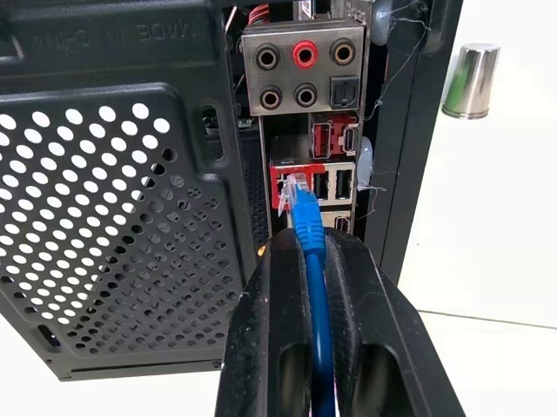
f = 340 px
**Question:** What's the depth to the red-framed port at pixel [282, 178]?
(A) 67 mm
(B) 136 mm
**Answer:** (B)

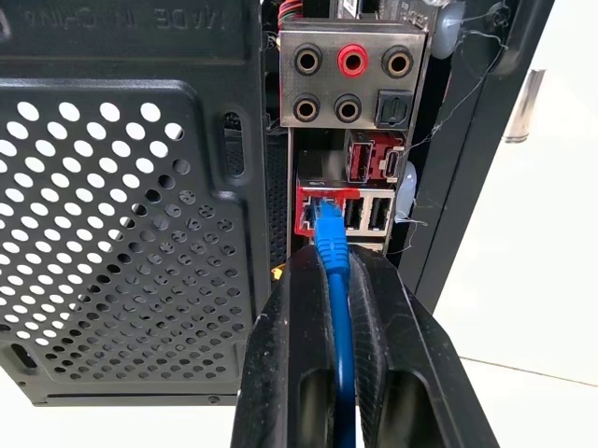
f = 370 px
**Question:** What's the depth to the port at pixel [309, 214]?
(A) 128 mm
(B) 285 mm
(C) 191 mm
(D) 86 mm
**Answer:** (A)

